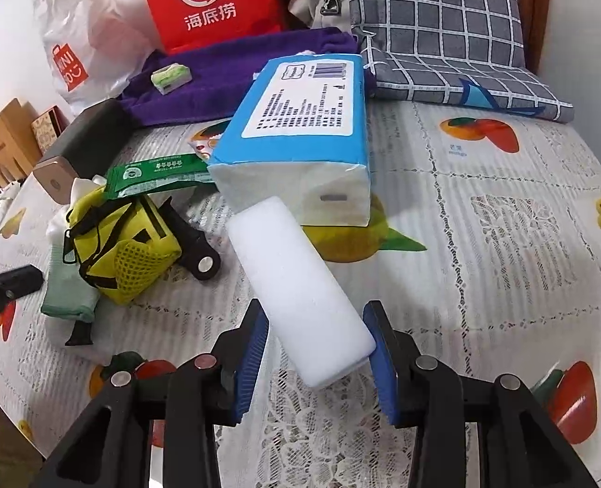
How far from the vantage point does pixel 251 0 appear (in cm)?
32.6

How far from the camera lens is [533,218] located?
16.0 centimetres

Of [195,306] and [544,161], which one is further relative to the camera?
[544,161]

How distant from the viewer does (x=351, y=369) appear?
92 mm

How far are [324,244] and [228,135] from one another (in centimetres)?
8.9

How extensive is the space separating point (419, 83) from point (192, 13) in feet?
1.292

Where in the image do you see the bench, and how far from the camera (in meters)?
(520,244), 0.150 meters

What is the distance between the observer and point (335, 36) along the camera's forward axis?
29.5 centimetres

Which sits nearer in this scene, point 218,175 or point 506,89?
point 218,175

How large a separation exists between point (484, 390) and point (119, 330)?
202 mm

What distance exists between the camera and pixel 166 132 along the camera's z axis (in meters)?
0.297

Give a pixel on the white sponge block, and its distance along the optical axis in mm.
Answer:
(298,290), 107 mm

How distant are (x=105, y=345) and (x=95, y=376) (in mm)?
24

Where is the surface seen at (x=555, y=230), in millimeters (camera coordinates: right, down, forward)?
(187, -8, 150)

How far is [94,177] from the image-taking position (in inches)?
9.49

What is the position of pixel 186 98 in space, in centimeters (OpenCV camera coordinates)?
(-12.9, -15.9, 27.3)

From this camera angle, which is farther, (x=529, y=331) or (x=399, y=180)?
(x=399, y=180)

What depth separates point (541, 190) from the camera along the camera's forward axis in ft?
0.563

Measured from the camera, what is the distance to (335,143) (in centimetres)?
14.3
